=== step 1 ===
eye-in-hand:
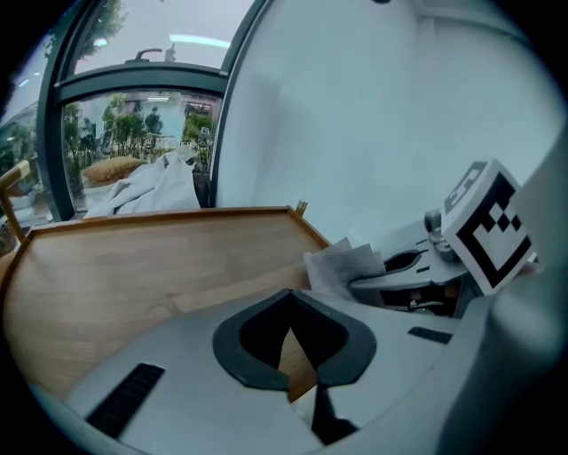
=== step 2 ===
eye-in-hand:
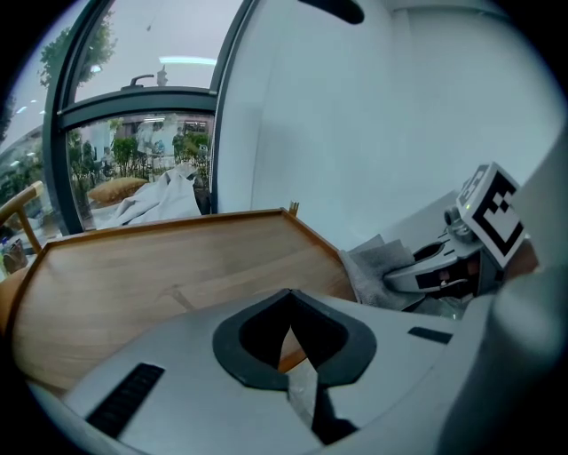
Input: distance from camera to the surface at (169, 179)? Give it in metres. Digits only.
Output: 0.398
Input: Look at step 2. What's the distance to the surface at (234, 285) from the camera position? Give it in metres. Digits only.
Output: 0.161
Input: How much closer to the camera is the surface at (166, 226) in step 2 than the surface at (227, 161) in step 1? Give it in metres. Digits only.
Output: 0.273
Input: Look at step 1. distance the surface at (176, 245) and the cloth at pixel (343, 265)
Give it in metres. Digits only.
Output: 0.232
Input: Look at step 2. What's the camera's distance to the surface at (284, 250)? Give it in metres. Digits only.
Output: 0.240
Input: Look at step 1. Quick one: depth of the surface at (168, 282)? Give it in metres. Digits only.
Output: 0.118
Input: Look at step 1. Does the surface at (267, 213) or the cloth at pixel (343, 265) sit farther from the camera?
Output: surface at (267, 213)
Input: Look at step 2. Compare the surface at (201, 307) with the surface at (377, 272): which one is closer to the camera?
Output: surface at (201, 307)
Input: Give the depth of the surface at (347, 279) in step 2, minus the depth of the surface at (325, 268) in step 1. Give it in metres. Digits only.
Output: 0.033
